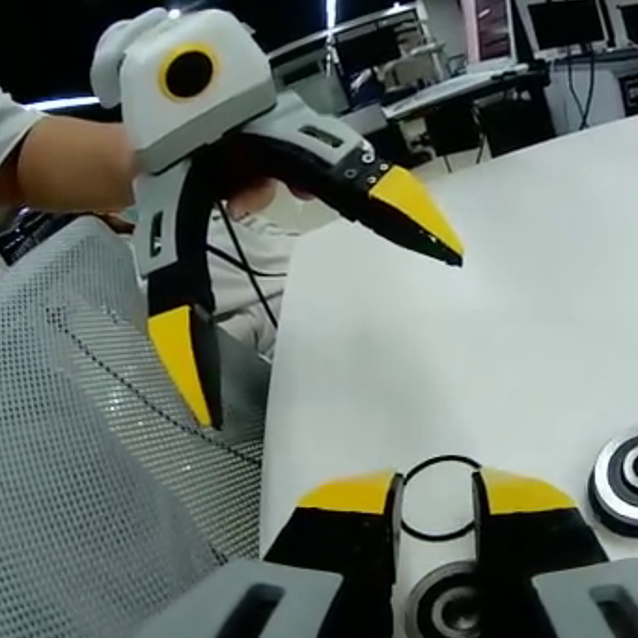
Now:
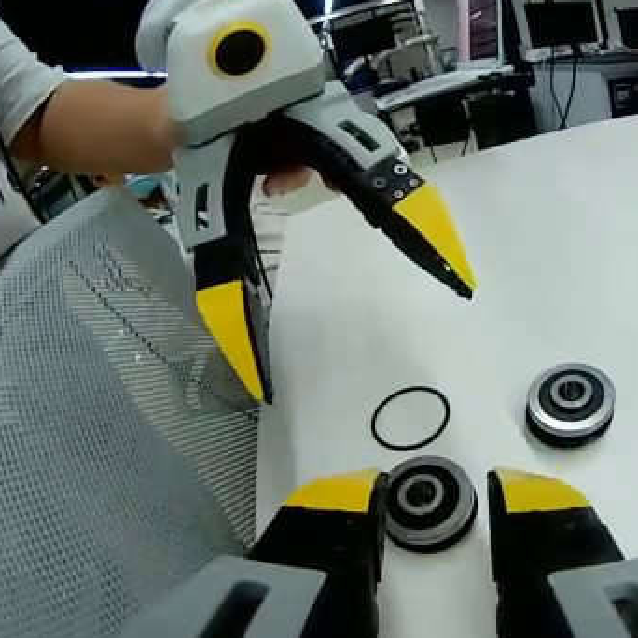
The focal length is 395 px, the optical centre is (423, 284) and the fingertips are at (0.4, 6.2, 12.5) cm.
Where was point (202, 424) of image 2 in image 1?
[201, 472]
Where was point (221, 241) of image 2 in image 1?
[172, 267]
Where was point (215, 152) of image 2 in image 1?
[172, 177]
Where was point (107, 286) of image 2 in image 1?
[85, 329]
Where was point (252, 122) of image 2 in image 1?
[209, 143]
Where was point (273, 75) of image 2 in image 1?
[224, 94]
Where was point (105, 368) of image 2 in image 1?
[88, 419]
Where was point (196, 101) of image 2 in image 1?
[152, 128]
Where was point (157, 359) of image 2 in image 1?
[146, 406]
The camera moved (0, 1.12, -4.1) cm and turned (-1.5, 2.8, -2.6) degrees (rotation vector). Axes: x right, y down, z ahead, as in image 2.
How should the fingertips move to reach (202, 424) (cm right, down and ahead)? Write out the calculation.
In image 1: (201, 472)
Lens distortion: too large to triangulate
Depth ≈ 22.1 cm
Right of the camera ≈ -14.8 cm
Down from the camera ≈ 9.4 cm
Offset = (right, down, depth) − fingertips = (-14.8, 9.4, 22.1) − (0.4, 6.2, 12.5) = (-15.2, 3.2, 9.6) cm
If I closed now, would that point be between the fingertips? no
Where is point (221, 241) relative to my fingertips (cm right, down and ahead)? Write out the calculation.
In image 1: (172, 267)
Lens distortion: too large to triangulate
Depth ≈ 14.5 cm
Right of the camera ≈ -8.3 cm
Down from the camera ≈ -1.7 cm
Offset = (right, down, depth) − fingertips = (-8.3, -1.7, 14.5) − (0.4, 6.2, 12.5) = (-8.7, -7.9, 2.0) cm
If I closed now, would that point be between the fingertips? no
